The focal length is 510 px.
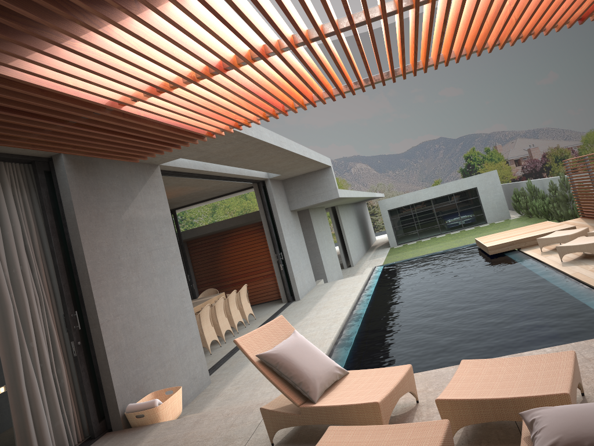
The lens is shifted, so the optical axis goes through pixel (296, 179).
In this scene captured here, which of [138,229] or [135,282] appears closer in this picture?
[135,282]

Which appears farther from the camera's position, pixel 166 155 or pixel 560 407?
pixel 166 155

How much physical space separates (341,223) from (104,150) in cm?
1968

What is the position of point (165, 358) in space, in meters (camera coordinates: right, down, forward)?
(-1.64, 2.23, 6.40)

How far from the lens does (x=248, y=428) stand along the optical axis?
438cm

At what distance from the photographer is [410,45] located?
4.67m

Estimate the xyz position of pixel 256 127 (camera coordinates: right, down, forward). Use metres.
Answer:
(-0.61, -0.80, 7.78)

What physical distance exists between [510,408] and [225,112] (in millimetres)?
3453

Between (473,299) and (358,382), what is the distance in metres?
4.97

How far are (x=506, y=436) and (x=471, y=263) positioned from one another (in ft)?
30.6

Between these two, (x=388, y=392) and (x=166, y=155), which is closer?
(x=388, y=392)

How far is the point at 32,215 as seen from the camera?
5.41 metres

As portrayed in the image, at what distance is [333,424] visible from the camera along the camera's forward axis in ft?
13.1

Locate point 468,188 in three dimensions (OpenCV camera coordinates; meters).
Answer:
(9.68, 0.48, 28.84)

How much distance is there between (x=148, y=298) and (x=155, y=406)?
1.49 metres

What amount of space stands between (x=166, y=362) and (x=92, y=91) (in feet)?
13.5

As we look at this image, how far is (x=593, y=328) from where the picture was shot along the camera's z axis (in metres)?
5.53

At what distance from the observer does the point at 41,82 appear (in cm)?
314

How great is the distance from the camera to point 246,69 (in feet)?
13.1

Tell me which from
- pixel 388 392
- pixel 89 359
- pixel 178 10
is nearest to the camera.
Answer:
pixel 178 10

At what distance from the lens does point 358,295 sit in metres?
11.8

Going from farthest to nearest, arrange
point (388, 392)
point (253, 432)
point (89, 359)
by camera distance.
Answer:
point (89, 359), point (253, 432), point (388, 392)

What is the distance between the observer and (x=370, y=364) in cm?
632
